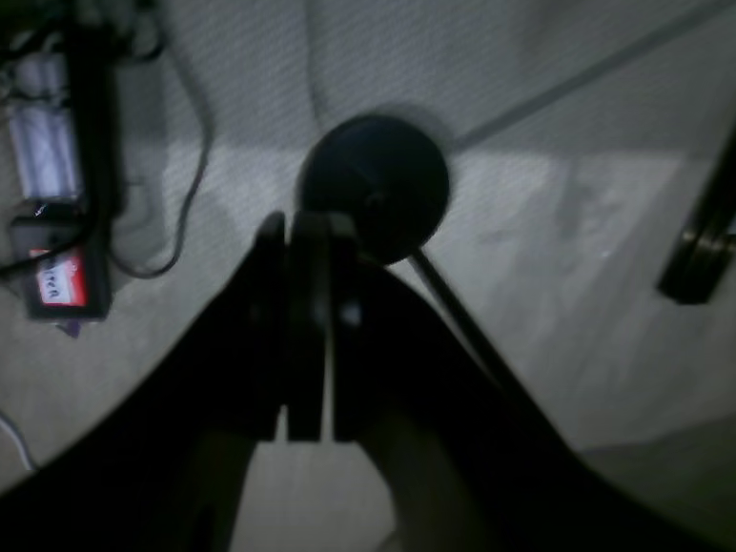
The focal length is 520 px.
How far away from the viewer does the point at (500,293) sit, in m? 0.318 metres
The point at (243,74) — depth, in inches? 9.4 inches
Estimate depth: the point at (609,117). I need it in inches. 11.2 inches
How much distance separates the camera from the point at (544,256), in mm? 313 millimetres
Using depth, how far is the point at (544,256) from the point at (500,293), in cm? 3.2 centimetres
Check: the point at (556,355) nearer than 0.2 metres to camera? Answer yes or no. no
